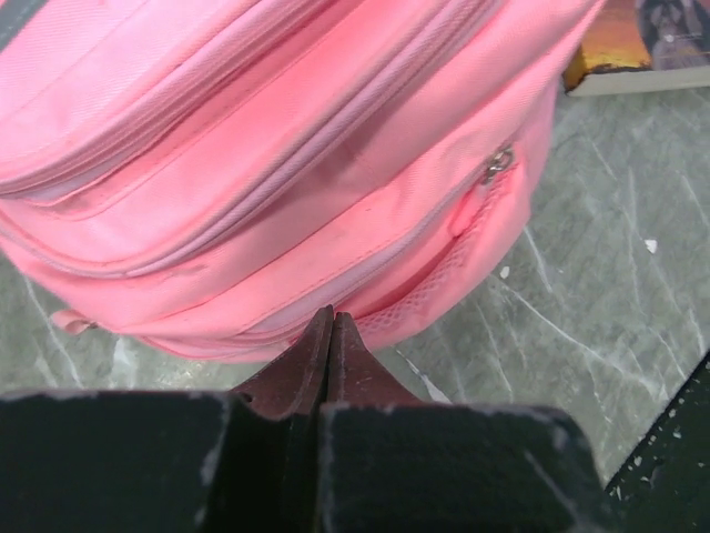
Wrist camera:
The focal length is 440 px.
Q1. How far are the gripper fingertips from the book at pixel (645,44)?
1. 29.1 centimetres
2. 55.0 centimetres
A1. 1.

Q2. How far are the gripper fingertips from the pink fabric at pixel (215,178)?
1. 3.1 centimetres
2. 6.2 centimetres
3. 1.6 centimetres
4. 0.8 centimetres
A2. 2.

